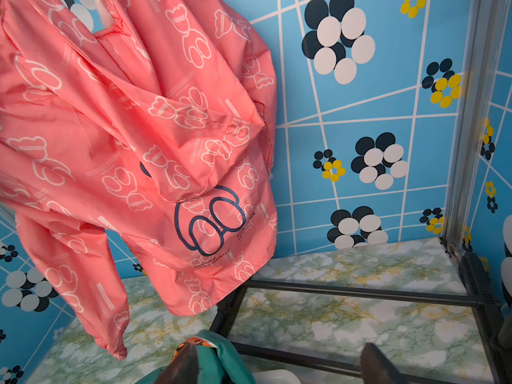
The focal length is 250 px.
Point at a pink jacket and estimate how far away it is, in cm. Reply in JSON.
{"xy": [130, 140], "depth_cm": 30.8}
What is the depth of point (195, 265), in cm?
39.9
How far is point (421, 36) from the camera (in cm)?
42.9
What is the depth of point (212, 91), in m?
0.365
